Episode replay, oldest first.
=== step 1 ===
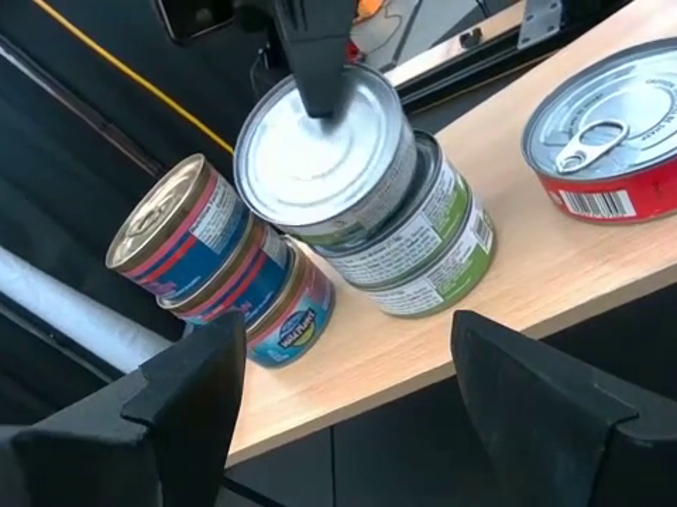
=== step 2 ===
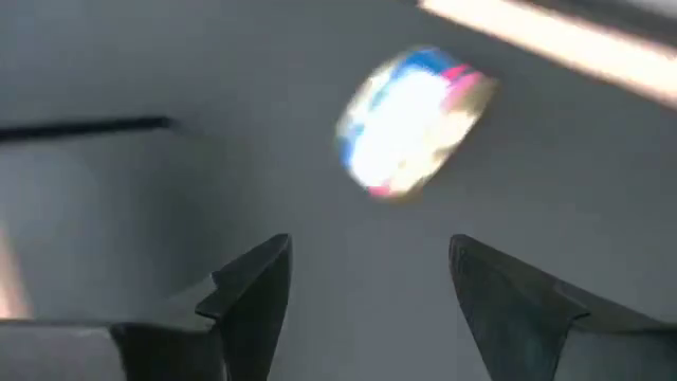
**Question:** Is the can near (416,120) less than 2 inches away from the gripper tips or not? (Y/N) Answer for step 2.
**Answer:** N

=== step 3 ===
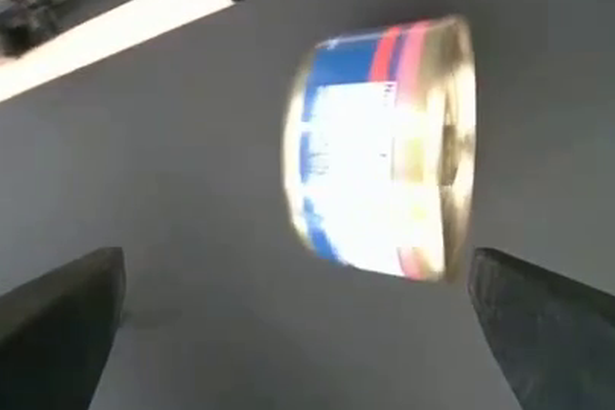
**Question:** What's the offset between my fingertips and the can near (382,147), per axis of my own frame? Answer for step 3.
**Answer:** Right: 0.9 inches, up: 0.8 inches and forward: 1.4 inches

